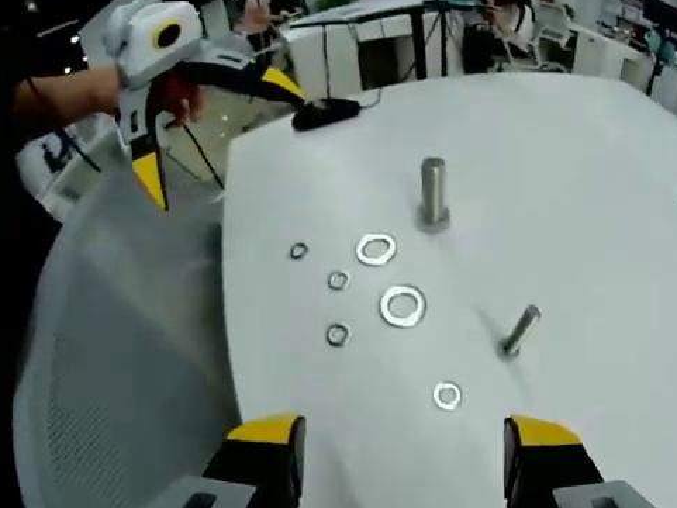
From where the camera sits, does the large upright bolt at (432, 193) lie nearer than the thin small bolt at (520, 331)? No
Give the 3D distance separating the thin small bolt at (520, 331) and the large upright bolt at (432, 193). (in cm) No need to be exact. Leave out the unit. 13
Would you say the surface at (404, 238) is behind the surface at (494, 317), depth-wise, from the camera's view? Yes
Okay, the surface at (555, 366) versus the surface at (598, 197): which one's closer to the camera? surface at (555, 366)
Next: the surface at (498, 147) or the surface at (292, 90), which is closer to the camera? surface at (292, 90)
